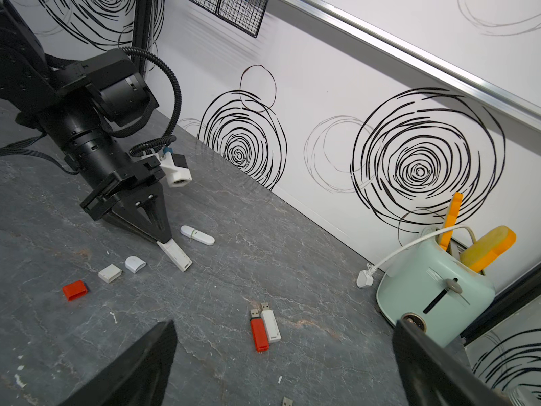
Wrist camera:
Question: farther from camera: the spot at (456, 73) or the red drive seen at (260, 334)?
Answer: spot at (456, 73)

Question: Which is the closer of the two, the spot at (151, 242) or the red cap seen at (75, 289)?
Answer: red cap seen at (75, 289)

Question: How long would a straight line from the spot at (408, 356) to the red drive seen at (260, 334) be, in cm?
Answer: 26.2

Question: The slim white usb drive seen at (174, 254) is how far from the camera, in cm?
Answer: 34.7

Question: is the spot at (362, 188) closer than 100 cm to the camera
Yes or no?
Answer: yes

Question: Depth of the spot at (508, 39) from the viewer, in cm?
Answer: 39.9

